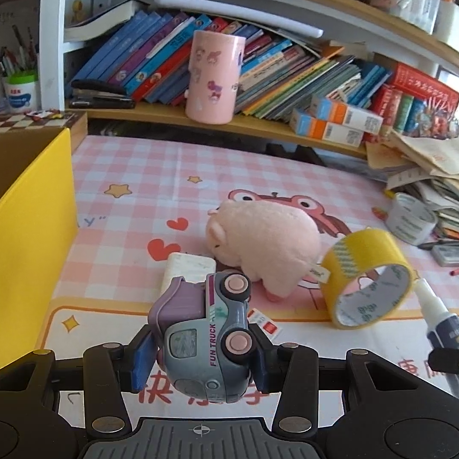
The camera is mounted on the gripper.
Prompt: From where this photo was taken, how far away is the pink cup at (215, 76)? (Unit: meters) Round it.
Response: 0.46 m

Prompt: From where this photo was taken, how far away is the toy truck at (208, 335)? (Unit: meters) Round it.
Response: 0.12 m

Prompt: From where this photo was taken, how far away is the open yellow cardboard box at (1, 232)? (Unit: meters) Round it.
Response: 0.16 m

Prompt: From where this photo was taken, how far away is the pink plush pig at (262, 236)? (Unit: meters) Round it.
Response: 0.26 m

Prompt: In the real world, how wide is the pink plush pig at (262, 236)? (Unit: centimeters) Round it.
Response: 10 cm

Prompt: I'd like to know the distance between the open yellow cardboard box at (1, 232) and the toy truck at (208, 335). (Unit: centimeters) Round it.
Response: 13 cm

